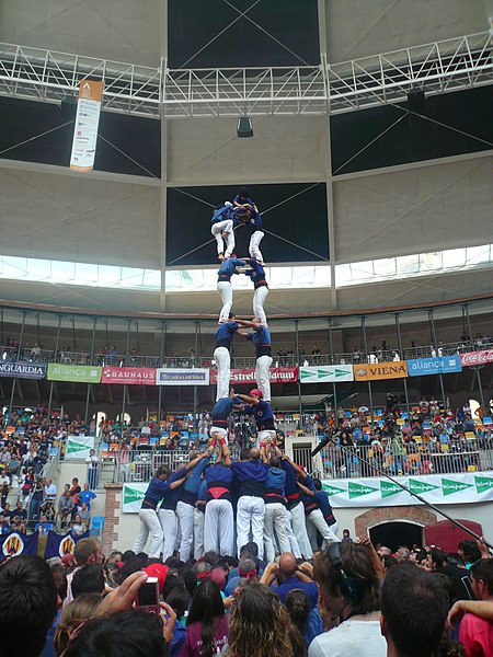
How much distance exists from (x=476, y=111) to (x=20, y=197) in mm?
22254

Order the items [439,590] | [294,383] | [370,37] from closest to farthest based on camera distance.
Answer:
[439,590]
[370,37]
[294,383]

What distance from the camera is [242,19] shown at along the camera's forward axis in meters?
27.3

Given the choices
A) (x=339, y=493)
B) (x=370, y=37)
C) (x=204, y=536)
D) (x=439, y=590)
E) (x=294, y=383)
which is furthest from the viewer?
(x=294, y=383)

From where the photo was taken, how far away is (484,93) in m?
28.6

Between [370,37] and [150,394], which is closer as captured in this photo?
[370,37]

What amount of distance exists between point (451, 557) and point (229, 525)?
5248 mm

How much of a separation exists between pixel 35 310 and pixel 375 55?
19384mm

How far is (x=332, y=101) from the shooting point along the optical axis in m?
30.3

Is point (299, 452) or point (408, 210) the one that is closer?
point (299, 452)

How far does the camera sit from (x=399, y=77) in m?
27.9

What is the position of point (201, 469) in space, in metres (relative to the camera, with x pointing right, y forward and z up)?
(-0.86, 12.10, -2.67)

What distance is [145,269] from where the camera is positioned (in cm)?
3397

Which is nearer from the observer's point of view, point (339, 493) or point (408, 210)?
point (339, 493)

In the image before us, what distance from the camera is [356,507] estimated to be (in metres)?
20.4

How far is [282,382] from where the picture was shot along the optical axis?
32594 millimetres

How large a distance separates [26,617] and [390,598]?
4.51 feet

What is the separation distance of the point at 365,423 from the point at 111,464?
1248 centimetres

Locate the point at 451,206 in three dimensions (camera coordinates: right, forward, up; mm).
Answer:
(10387, 32281, 6177)

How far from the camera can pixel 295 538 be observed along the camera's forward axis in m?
12.2

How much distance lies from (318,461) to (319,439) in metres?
2.36

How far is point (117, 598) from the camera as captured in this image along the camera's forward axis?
289cm

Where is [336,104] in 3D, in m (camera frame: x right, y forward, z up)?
(4.12, 29.08, 10.20)
